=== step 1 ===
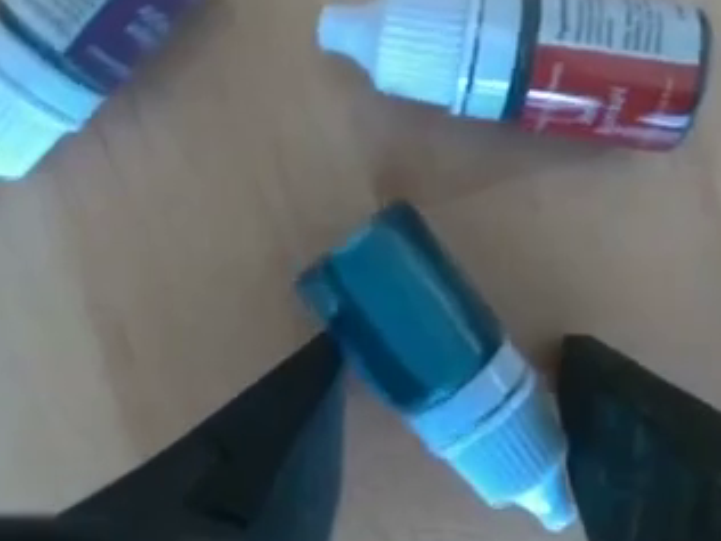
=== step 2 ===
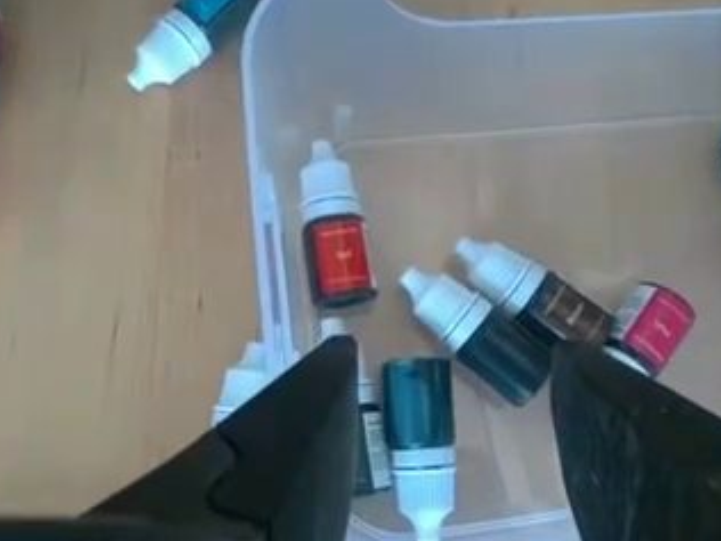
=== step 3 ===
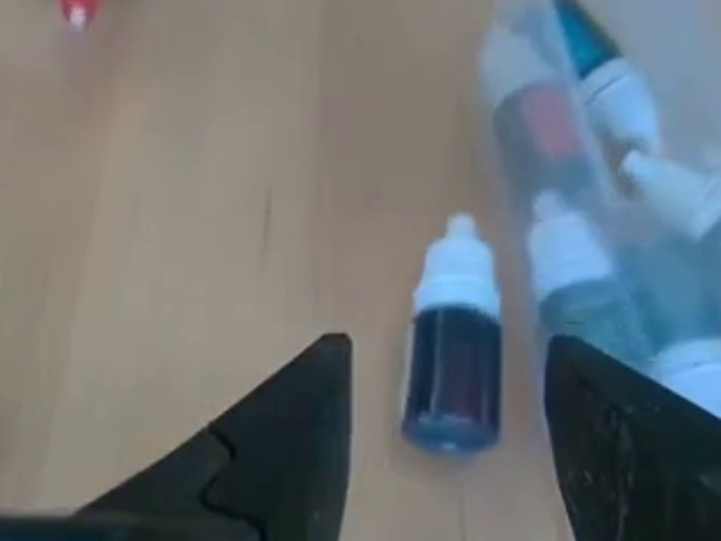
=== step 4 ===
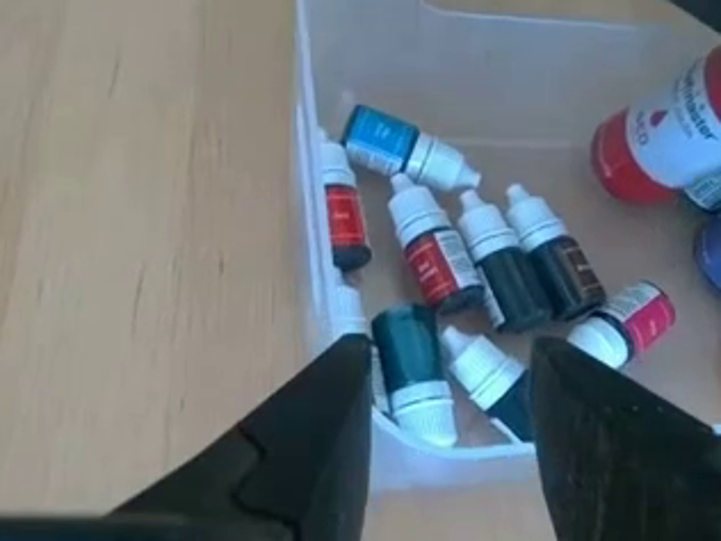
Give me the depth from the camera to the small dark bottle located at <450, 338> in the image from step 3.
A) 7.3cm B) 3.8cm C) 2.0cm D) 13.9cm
D
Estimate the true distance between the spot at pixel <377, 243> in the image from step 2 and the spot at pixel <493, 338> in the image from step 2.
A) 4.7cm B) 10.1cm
A
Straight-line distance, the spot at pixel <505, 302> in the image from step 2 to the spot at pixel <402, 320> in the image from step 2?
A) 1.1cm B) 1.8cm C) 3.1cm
C
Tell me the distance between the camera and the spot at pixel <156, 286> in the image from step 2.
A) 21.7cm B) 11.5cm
A
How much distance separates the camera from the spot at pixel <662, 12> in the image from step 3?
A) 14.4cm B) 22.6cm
B
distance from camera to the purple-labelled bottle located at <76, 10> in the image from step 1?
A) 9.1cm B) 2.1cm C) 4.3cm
A
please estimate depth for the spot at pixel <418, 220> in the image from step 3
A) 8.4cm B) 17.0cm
B
